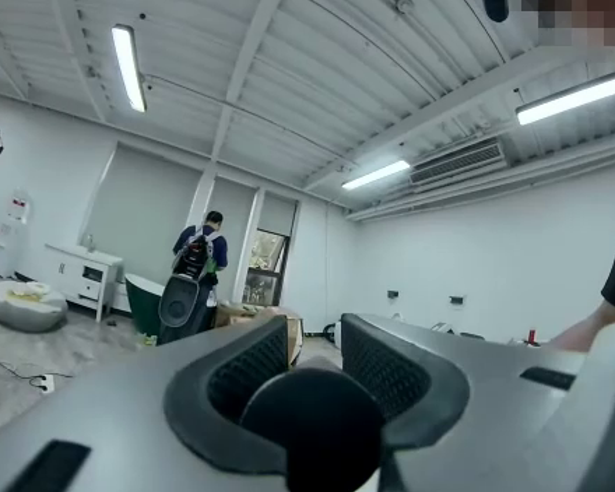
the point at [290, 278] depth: 371.4 cm
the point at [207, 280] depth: 182.3 cm
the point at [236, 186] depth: 340.5 cm
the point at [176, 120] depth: 229.6 cm
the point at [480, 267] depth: 229.9 cm
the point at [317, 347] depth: 332.8 cm
